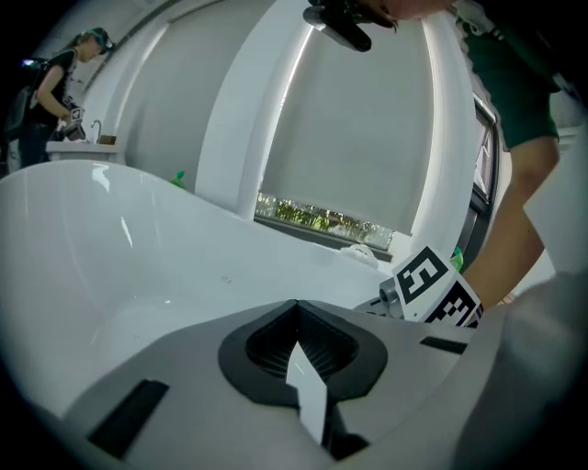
Depth estimate for the spot at (272, 111), please. (in centimeters)
Answer: About 45.5 cm.
i need the depth for the spot at (171, 285)
(in centimeters)
Answer: 44.7 cm, roughly.
Is the spot at (270, 285) in front of the spot at (387, 233), as seen from the camera? True or false?
Answer: True.
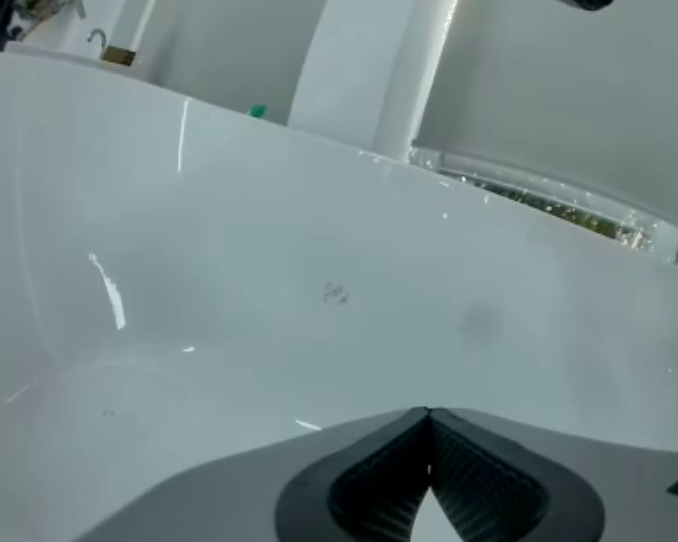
Depth estimate for the spot at (464, 391), please. (in centimeters)
Answer: About 31.4 cm.
i need the depth for the spot at (220, 82)
(in centimeters)
Answer: 83.9 cm, roughly.
Is the spot at (361, 254) in front of the spot at (234, 172), as seen from the camera? True or false?
Answer: True.
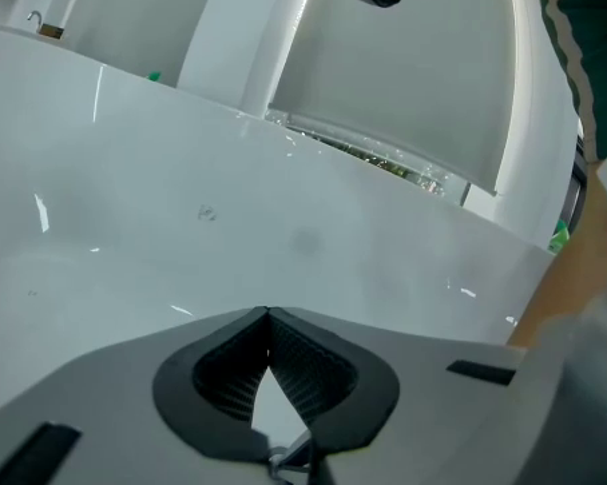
Depth estimate for the spot at (162, 74), please. (in centimeters)
Answer: About 45.8 cm.
i need the depth for the spot at (201, 150)
(in centimeters)
Answer: 33.9 cm, roughly.
Is the spot at (182, 99) in front of the spot at (425, 116), as seen from the camera? True or false?
Answer: True.
